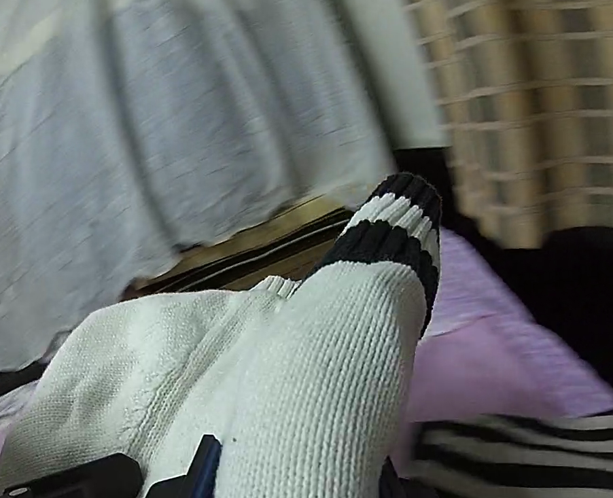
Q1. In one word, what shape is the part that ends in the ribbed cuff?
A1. Tubular

Q2. How long would a straight line from the striped garment located at (563, 477) to the spot at pixel (567, 305) be (inches)?
A2. 11.2

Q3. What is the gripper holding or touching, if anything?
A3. It appears to be touching a white knit garment.

Q4. Is the spot at pixel (552, 457) farther from the camera than the spot at pixel (496, 98), or is it the other way around?
A4. spot at pixel (496, 98)

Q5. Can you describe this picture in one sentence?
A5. A white knit garment with a black and white striped ribbed cuff is bunched up in front of the gripper, with purple fabric, a black and striped cloth, and pale and tan hanging fabrics around it.

Q6. Say which is nearer to the lens: the striped garment located at (563, 477) or the spot at pixel (567, 305).
A6. striped garment located at (563, 477)

